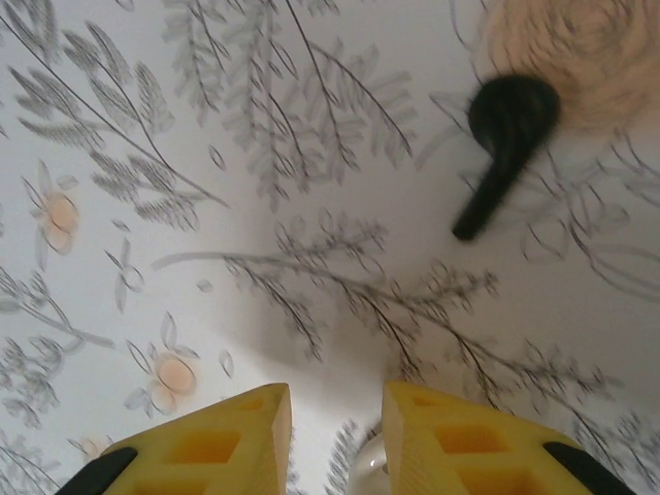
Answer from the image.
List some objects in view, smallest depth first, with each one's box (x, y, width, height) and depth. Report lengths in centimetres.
black wireless earbud: [453, 74, 107, 166]; 7.3 cm
white glossy object: [346, 434, 45, 61]; 10.3 cm

